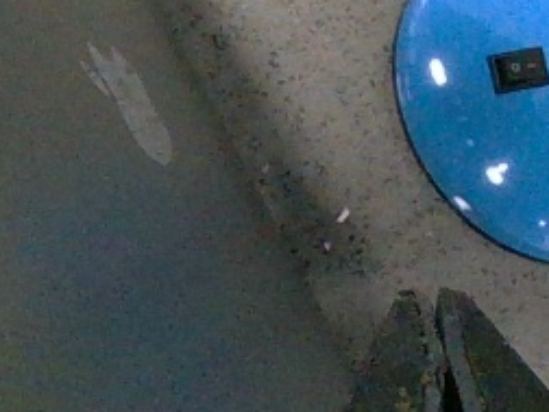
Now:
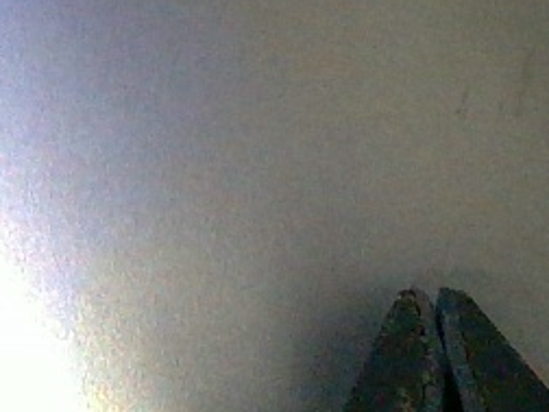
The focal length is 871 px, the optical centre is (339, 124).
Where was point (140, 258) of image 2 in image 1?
out of view
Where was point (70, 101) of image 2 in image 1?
out of view
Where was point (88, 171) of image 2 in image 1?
out of view
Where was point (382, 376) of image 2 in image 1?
on the gripper
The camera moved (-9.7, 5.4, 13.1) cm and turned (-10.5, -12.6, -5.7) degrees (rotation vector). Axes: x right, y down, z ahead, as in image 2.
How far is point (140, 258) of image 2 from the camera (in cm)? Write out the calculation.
Match in image 1: out of view, so can't triangulate
Estimated depth ≈ 9.7 cm
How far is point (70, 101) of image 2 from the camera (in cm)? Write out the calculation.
Match in image 1: out of view, so can't triangulate
Estimated depth ≈ 9.7 cm
